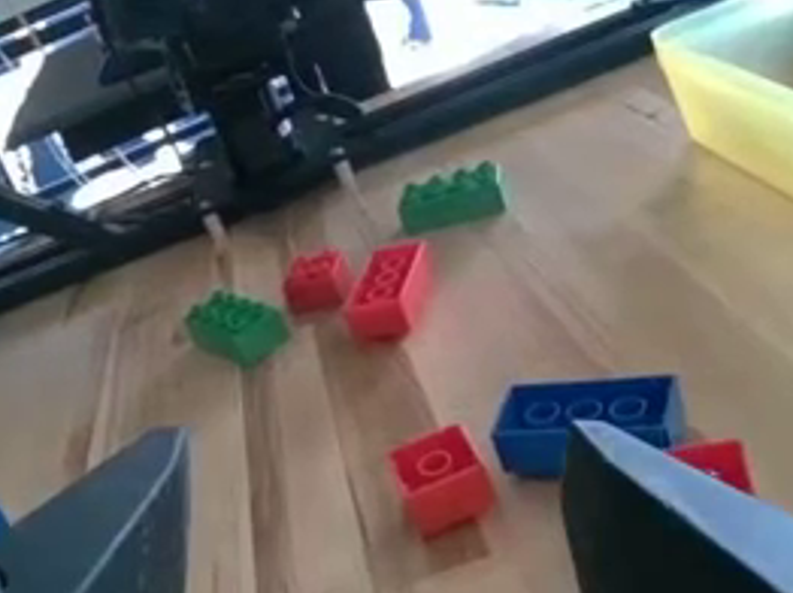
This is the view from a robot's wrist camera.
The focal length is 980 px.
gripper aperture needed for the red block at (440, 470)? (in millimeters) Reply in plain English.
=> Close to 31 mm.
Depth to the blue block at (634, 400), please. (in millimeters) Reply in plain English.
=> 359 mm from the camera.
How far does the green block at (237, 328) lie from the point of view of this shot? (in millimeters) Reply in plain English.
=> 545 mm.
